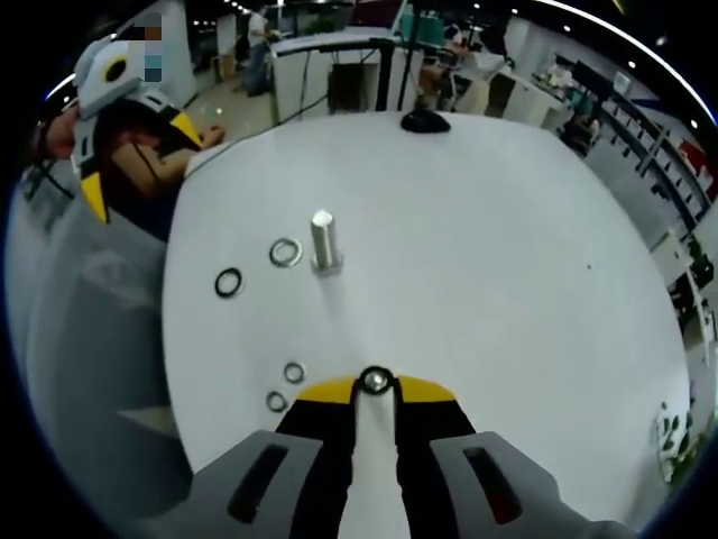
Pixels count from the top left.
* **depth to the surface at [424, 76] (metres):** 1.459
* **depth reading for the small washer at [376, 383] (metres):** 0.126
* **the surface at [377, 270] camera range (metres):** 0.236
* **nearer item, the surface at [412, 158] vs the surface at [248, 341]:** surface at [248, 341]
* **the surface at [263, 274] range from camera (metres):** 0.226
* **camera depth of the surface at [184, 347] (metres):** 0.179
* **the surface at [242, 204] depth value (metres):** 0.273
